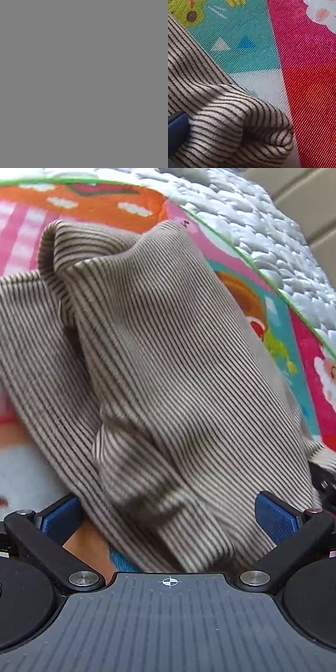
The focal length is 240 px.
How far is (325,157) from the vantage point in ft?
0.539

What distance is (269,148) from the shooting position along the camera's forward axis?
12.9 cm

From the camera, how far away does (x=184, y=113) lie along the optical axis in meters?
0.126

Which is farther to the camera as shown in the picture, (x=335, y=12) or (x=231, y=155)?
(x=335, y=12)

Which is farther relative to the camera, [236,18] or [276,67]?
[236,18]

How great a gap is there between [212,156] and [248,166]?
23mm

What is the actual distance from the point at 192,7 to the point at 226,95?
12.1 centimetres

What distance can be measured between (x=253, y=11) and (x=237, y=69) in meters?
0.067

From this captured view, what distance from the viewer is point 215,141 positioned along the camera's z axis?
12.1 centimetres

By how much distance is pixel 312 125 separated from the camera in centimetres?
17.4

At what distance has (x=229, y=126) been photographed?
12.2 centimetres

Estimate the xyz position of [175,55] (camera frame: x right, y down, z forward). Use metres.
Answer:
(-0.049, -0.017, 0.147)

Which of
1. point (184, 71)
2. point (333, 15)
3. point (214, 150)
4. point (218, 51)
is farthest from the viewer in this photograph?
point (333, 15)

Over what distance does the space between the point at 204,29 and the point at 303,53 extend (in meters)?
0.090

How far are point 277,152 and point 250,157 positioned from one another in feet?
0.049

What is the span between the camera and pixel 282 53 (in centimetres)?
20.2

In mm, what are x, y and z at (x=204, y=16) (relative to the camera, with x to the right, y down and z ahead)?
(-44, -62, 214)

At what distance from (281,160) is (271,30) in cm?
12.3

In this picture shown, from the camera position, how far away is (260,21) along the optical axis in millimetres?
217

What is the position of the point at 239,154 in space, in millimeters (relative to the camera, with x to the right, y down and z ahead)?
(-7, 39, 127)

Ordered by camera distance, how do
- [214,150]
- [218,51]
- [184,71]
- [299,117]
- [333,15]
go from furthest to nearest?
[333,15] → [218,51] → [299,117] → [184,71] → [214,150]

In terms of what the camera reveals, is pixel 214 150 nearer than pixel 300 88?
Yes

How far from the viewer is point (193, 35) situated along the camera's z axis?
0.667 feet
